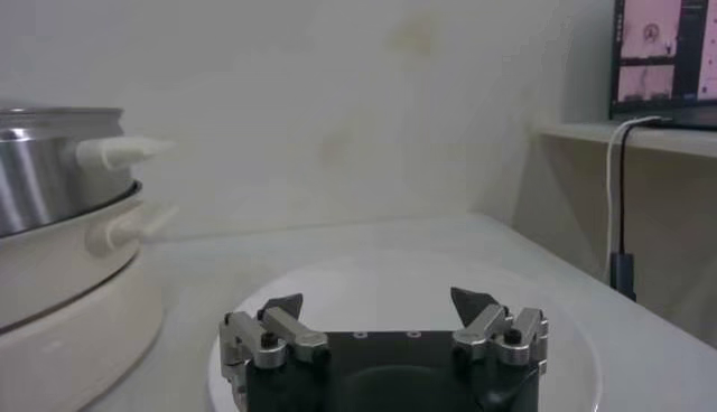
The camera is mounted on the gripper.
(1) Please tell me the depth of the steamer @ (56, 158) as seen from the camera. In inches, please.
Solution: 9.9 inches
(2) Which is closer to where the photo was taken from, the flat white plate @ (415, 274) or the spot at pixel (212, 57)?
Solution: the flat white plate @ (415, 274)
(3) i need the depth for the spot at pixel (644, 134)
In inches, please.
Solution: 19.4 inches
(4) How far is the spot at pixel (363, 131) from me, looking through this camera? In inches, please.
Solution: 26.0 inches
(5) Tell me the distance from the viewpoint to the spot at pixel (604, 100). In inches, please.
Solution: 29.2 inches
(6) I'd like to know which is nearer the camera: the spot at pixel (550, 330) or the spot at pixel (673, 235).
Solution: the spot at pixel (550, 330)
